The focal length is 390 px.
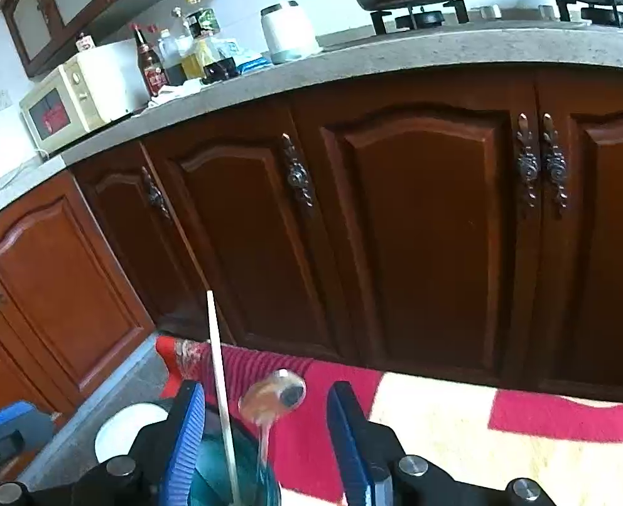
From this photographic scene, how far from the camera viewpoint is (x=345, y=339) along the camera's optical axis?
902mm

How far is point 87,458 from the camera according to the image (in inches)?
36.98

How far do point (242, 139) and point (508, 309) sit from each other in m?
0.59

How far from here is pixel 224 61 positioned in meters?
0.86

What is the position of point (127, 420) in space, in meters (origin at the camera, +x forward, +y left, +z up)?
(0.189, 0.104, -0.095)

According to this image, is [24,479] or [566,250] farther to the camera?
[24,479]

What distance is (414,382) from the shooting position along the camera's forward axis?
28.8cm

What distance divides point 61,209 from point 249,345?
2.340ft

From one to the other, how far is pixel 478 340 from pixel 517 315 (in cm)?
10.9

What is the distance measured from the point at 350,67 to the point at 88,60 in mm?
990

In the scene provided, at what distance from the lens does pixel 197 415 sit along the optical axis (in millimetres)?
102

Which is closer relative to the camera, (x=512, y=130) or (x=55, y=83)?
(x=512, y=130)

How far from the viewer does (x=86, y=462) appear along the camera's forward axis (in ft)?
3.03

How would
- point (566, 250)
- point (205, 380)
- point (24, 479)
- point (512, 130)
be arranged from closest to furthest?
1. point (205, 380)
2. point (512, 130)
3. point (566, 250)
4. point (24, 479)

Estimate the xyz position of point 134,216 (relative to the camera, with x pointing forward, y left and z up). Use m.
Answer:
(0.994, 0.485, 0.109)

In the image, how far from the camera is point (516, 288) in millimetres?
624

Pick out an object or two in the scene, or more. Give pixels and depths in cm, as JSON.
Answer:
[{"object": "grey counter", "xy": [444, 56], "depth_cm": 46.3}, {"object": "chopstick", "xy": [221, 395], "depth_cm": 19.3}, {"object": "metal spoon", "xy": [270, 402], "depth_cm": 14.8}]

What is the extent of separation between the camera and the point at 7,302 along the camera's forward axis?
837 millimetres
